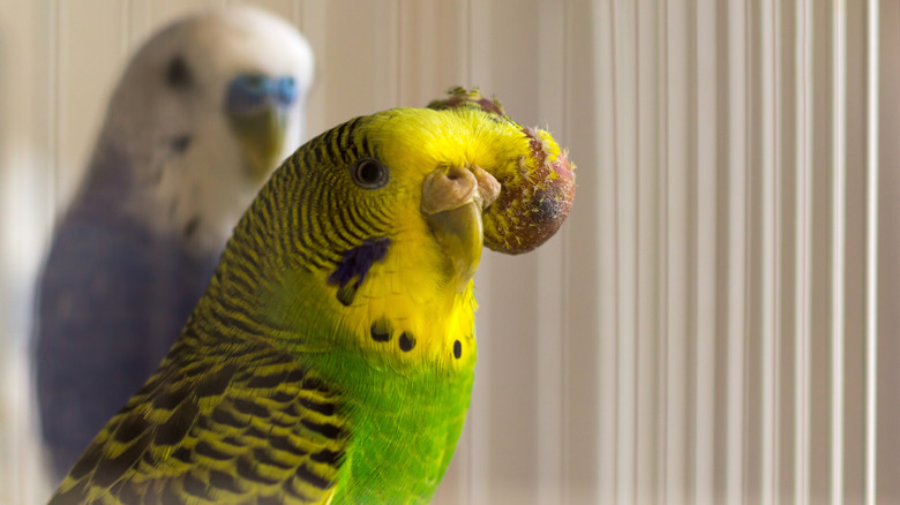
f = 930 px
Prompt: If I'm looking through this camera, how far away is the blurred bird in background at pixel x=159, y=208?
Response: 6.0 in, roughly.

